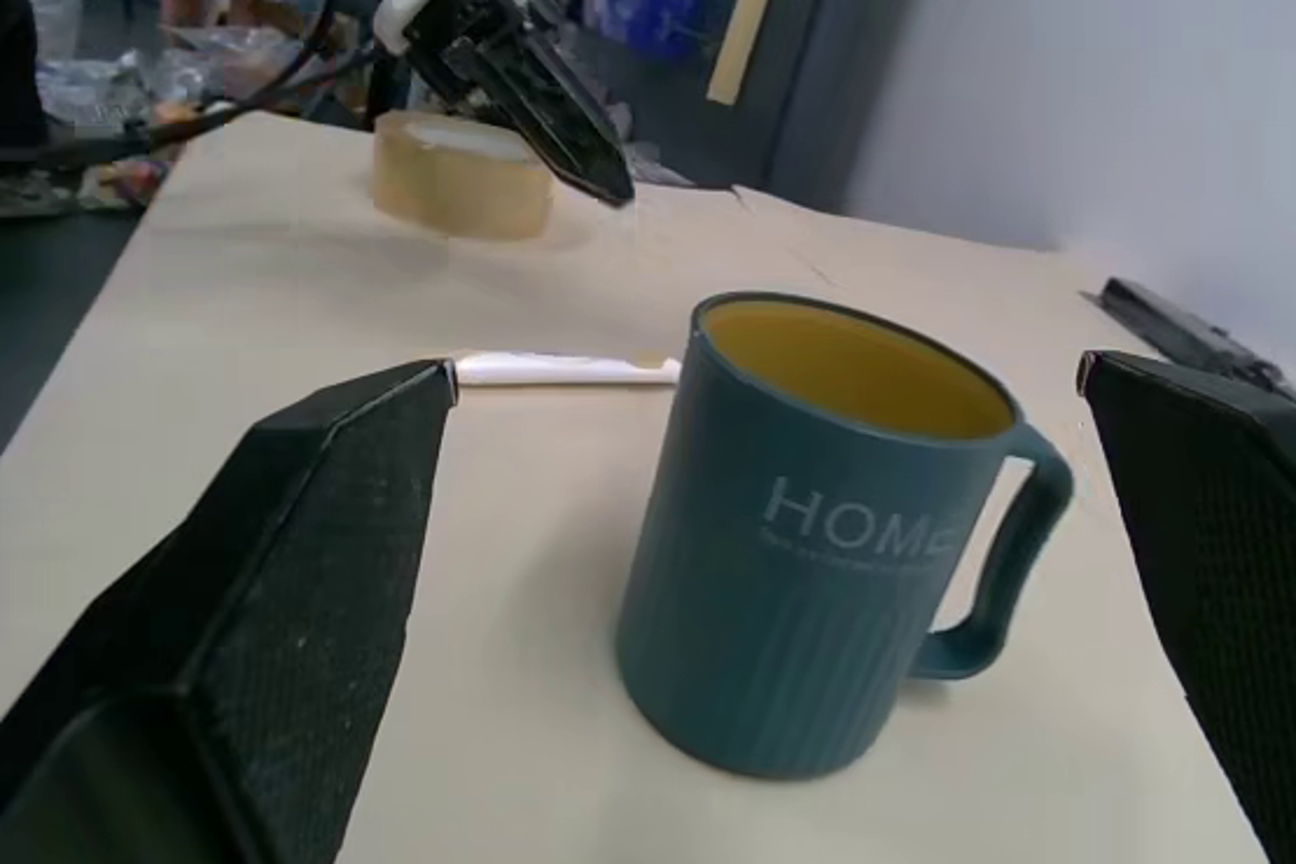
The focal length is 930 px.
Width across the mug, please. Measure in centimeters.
That'd be about 9.2 cm.
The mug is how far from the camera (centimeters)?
The mug sits about 17.7 cm away.
